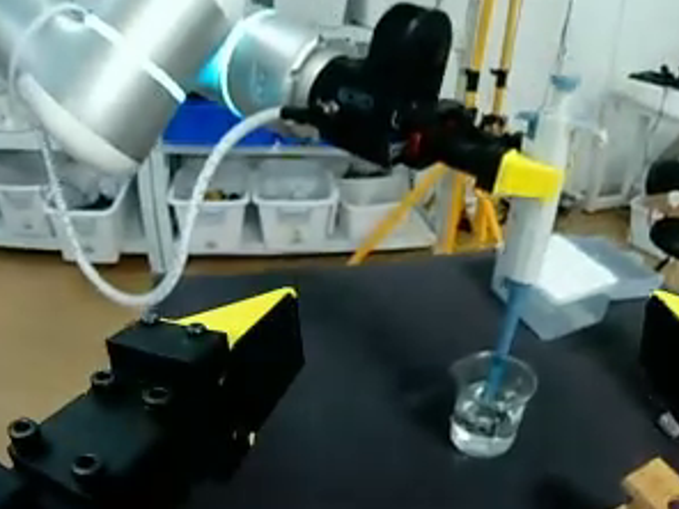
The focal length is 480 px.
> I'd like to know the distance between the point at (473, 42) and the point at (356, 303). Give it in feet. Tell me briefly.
Looks like 4.3 ft.
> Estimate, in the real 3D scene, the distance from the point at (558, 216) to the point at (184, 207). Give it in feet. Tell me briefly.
Roughly 6.4 ft in a straight line.
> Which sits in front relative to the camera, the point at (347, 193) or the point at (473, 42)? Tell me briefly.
Going with the point at (473, 42).
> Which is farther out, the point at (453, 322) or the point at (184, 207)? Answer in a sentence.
The point at (184, 207), it's more distant.
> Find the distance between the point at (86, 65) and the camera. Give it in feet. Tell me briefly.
0.9 ft or so.
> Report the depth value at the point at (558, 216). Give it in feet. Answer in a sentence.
The depth is 8.2 ft.
